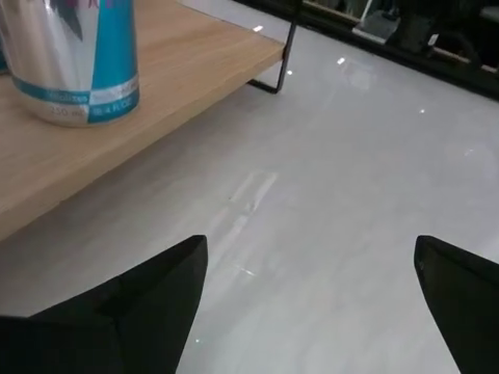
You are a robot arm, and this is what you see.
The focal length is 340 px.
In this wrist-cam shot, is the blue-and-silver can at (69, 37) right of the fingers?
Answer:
no
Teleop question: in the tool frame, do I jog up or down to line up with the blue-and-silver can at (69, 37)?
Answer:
up
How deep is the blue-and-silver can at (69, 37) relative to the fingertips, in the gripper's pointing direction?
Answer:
around 4 cm
